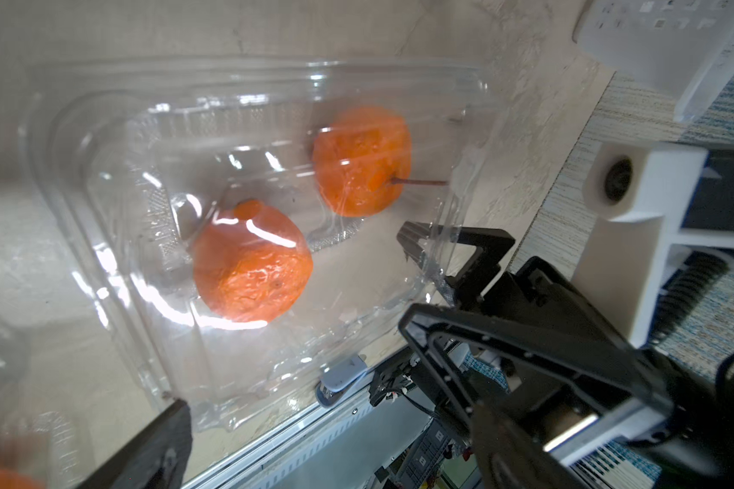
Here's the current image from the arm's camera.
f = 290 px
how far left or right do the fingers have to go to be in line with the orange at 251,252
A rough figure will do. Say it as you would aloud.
Four centimetres to the left.

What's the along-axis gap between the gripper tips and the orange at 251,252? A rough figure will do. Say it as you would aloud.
Seven centimetres.

